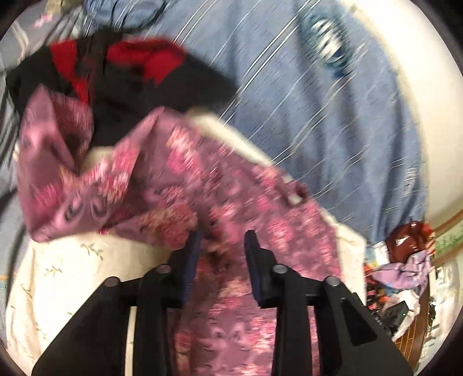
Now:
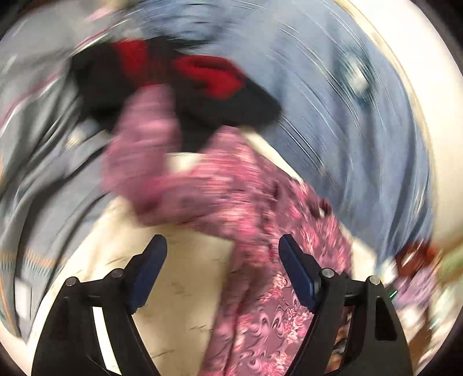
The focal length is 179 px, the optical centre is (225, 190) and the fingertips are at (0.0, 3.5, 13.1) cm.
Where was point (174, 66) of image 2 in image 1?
[108, 58]
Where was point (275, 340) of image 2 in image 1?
[237, 353]
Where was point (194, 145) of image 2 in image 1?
[118, 138]
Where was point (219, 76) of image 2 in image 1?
[154, 57]
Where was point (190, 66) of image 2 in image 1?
[124, 53]
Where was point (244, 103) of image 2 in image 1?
[184, 81]
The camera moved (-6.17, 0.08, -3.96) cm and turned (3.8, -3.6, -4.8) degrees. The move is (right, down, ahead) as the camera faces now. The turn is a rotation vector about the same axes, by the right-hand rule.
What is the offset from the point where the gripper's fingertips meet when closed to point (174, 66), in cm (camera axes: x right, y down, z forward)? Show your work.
Match in image 1: (108, 58)
Lens distortion: too large to triangulate
Depth by eye ≈ 21.0 cm
Right of the camera ≈ -7.6 cm
Down from the camera ≈ -18.3 cm
Offset = (right, down, depth) - fingertips = (-7.6, -18.3, 21.0) - (0.0, 3.5, 13.1) = (-7.6, -21.8, 7.9) cm
Would closing now pinch that exact spot? no
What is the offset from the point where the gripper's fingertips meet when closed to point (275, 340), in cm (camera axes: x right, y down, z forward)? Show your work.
Match in image 1: (237, 353)
Lens distortion: too large to triangulate
Depth by eye ≈ 16.5 cm
Right of the camera ≈ 6.5 cm
Down from the camera ≈ 19.5 cm
Offset = (right, down, depth) - fingertips = (6.5, 19.5, 16.5) - (0.0, 3.5, 13.1) = (6.5, 16.0, 3.4) cm
Would closing now pinch that exact spot? no
